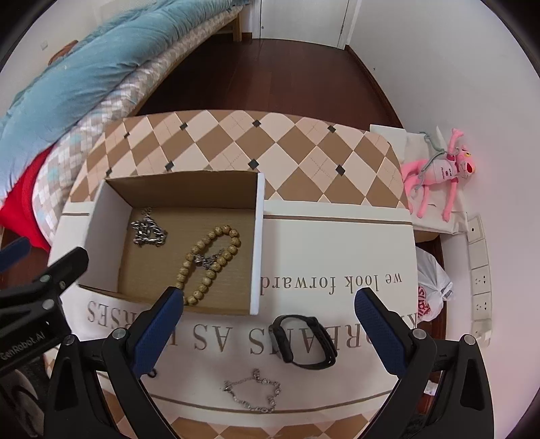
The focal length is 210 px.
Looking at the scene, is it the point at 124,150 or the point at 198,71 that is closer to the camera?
the point at 124,150

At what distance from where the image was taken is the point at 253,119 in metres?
0.302

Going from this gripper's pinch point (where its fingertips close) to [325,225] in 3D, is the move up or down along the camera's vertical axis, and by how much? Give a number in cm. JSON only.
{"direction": "up", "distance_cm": 4.2}

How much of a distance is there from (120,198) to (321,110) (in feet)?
3.641

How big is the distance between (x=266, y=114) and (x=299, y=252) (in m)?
0.234

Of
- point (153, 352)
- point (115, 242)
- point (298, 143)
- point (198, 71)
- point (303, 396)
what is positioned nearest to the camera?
point (153, 352)

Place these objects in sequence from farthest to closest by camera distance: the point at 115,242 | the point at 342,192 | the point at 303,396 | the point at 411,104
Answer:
the point at 411,104 > the point at 342,192 > the point at 115,242 > the point at 303,396

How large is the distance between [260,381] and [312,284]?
0.401ft

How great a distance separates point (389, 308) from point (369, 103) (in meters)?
1.375

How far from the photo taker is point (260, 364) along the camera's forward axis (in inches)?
7.29

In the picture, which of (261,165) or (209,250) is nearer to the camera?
(209,250)

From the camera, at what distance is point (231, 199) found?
22.2 centimetres

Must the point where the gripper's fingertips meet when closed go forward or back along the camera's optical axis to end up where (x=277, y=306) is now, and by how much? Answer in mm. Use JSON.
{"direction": "forward", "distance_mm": 80}

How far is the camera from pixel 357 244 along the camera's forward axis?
237 millimetres

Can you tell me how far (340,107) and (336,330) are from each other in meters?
1.216

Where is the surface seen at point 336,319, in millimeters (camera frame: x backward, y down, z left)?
(-205, 99, -75)

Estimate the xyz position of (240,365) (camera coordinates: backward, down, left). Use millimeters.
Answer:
(-184, 142, 29)

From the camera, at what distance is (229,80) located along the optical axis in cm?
106.8

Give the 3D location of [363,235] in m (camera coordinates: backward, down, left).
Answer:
(-0.242, 0.007, -0.120)

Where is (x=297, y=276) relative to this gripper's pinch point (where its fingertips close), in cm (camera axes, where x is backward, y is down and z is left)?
(-9.2, 1.4, -3.0)

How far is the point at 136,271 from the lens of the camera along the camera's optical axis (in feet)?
0.693

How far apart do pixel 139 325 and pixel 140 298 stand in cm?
16.0

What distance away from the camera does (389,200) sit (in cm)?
26.2

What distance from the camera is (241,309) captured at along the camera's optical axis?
7.93 inches

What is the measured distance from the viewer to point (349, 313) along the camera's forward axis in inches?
8.17

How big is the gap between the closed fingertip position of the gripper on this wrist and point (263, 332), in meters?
0.099
